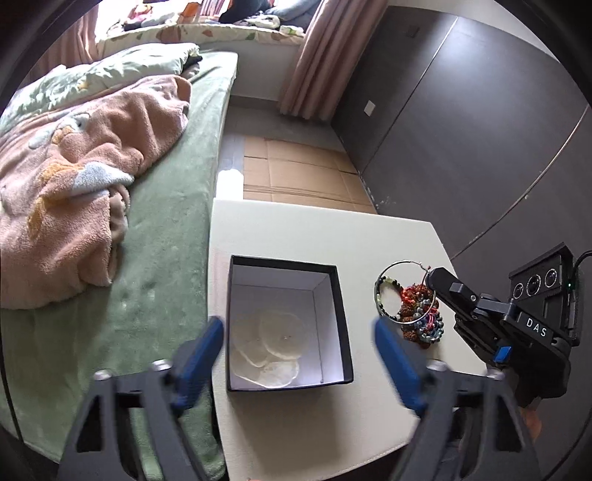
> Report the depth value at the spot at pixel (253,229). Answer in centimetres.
About 29.0 centimetres
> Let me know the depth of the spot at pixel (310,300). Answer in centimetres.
About 25.7 centimetres
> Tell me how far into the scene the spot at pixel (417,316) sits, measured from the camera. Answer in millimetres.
About 257 millimetres
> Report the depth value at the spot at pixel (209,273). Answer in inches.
About 9.4 inches
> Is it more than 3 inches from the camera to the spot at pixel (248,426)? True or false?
True
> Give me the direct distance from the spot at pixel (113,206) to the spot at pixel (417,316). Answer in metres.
About 0.400 metres
